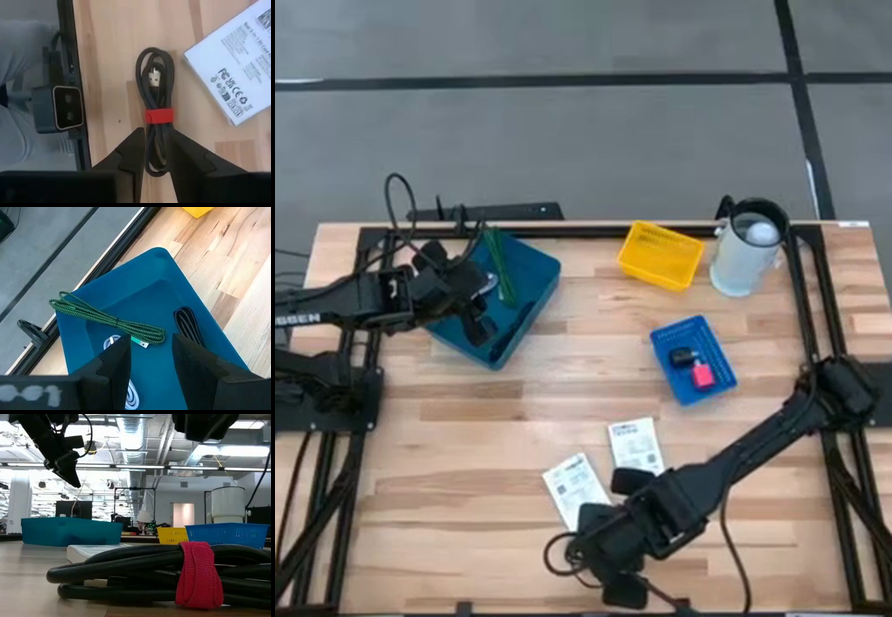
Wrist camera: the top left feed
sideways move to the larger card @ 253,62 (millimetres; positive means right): 92
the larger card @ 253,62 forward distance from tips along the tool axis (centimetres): 6.8
